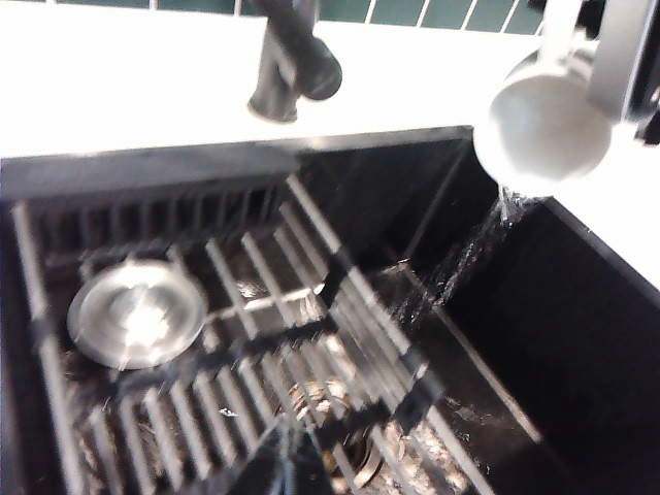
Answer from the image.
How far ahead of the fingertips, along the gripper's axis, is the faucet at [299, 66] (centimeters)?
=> 30.7 centimetres
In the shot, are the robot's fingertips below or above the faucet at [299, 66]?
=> Below
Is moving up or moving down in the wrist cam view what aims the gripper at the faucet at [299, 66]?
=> Up
